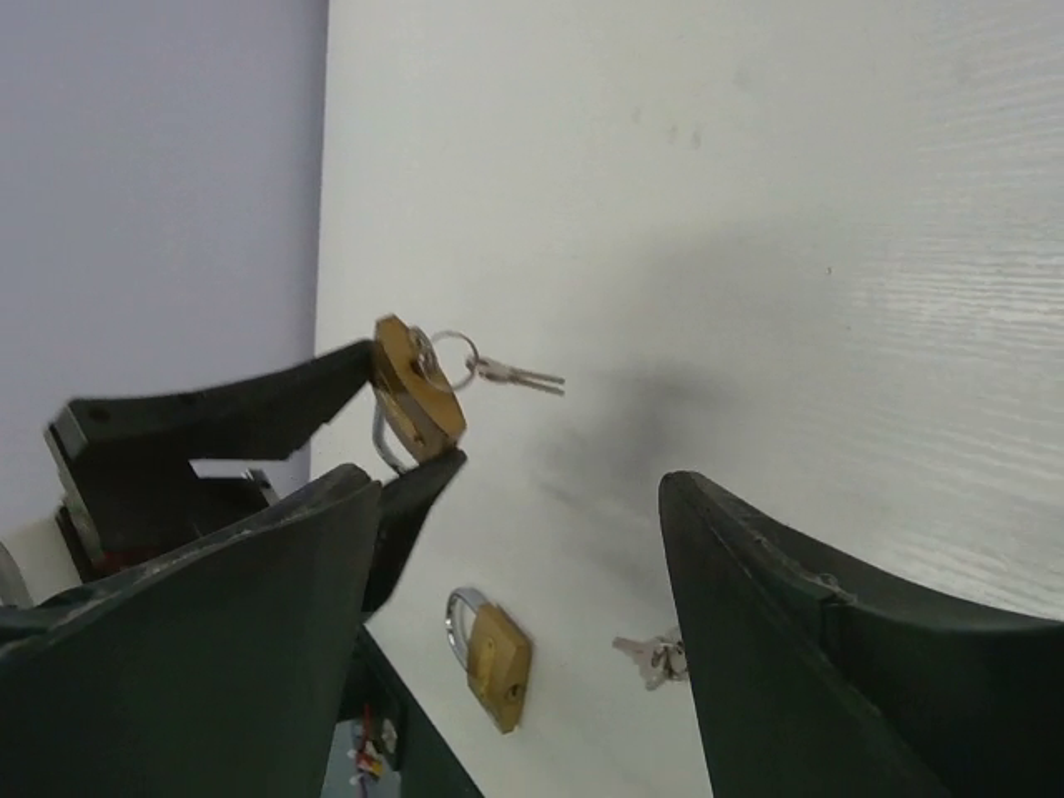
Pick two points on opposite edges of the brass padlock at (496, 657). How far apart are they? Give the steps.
Physical size ~ 9.5 cm
Endpoints: (465, 587), (521, 712)
Apparent size = sqrt((521 - 465)**2 + (712 - 587)**2) = 137 px
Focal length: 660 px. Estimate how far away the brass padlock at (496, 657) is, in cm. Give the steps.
Distance = focal length * physical size / apparent size = 660 * 9.5 / 137 = 45.8 cm
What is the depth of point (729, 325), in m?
0.28
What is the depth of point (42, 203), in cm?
69.0
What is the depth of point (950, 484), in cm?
20.6
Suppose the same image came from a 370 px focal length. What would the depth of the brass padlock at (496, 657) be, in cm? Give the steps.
Distance = focal length * physical size / apparent size = 370 * 9.5 / 137 = 25.7 cm
